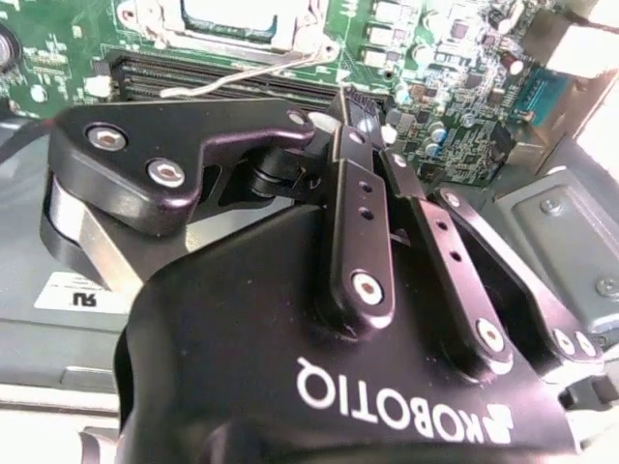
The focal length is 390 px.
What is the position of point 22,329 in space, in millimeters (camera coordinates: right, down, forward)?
(-95, 33, 127)

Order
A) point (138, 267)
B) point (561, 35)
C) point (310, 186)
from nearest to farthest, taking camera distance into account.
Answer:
point (138, 267), point (310, 186), point (561, 35)

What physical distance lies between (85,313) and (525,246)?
17.5 centimetres

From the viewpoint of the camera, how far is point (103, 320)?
134mm

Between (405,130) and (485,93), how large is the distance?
0.044 meters

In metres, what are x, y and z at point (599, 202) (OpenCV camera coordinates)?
(0.121, -0.012, 0.159)

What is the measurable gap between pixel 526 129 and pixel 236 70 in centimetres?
15.4

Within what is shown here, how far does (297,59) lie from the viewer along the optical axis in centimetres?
18.6

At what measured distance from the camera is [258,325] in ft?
0.184

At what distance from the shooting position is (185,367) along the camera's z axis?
48 millimetres

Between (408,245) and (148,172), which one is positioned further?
(408,245)

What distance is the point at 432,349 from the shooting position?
0.067 meters

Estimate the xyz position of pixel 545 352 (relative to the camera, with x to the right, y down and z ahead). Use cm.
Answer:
(4.9, 2.5, 7.9)

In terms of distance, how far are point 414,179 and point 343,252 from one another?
2.12 inches

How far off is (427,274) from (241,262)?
0.128ft

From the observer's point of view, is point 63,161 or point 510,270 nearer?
point 63,161

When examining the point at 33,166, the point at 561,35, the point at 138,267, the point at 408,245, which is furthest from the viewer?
the point at 33,166

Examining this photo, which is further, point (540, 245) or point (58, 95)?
point (58, 95)

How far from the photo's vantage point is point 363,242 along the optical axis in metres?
0.073

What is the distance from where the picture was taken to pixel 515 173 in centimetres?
21.7

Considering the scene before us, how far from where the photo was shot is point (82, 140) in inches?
2.61

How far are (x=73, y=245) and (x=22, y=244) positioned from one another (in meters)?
0.098

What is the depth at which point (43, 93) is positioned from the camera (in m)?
0.199
